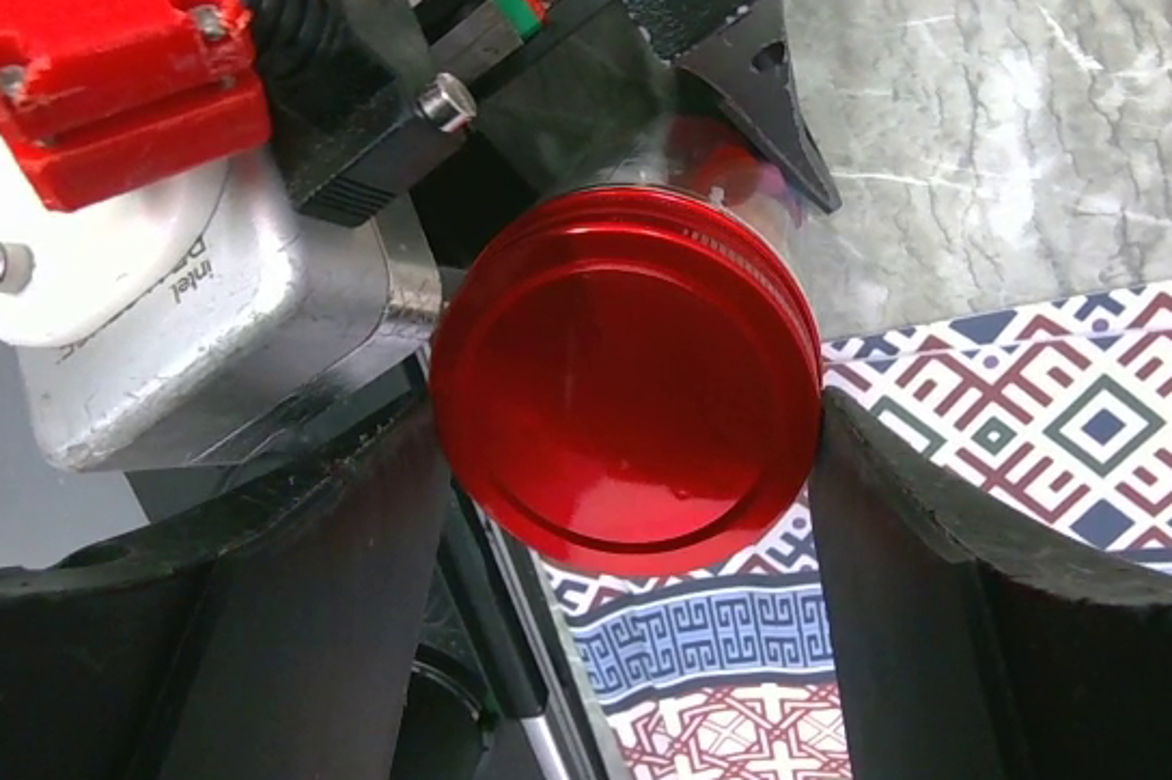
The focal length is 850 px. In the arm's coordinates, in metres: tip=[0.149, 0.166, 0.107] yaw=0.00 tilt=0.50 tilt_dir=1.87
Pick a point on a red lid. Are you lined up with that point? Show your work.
Red lid: pixel (628, 369)
Spot straight below the gripper: (625, 405)
Offset right in the image ~ 0.003 m
Offset up in the image ~ 0.014 m
Image right, in the arm's axes = (cos(yaw), sin(yaw)) = (cos(0.00), sin(0.00)) = (1.000, 0.000)
Image up, in the arm's axes = (-sin(yaw), cos(yaw)) = (0.000, 1.000)
Move = offset right * image right + offset up * image up = 0.003 * (1.000, 0.000) + 0.014 * (0.000, 1.000) = (0.003, 0.014) m
Goal = tip + move = (0.149, 0.166) + (0.003, 0.014) = (0.152, 0.180) m
Distance to move = sqrt(0.003**2 + 0.014**2) = 0.014 m
Lined up (within 0.02 m)? 0.014 < 0.02, so yes
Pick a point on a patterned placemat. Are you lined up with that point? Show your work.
Patterned placemat: pixel (1149, 421)
Spot straight below the gripper: (625, 405)
Offset right in the image ~ 0.134 m
Offset up in the image ~ -0.054 m
Image right, in the arm's axes = (cos(yaw), sin(yaw)) = (cos(0.00), sin(0.00)) = (1.000, 0.000)
Image up, in the arm's axes = (-sin(yaw), cos(yaw)) = (0.000, 1.000)
Move = offset right * image right + offset up * image up = 0.134 * (1.000, 0.000) + (-0.054) * (0.000, 1.000) = (0.134, -0.054) m
Goal = tip + move = (0.149, 0.166) + (0.134, -0.054) = (0.283, 0.112) m
Distance to move = sqrt(0.134**2 + (-0.054)**2) = 0.144 m
Lined up (within 0.02 m)? 0.144 >= 0.02, so no
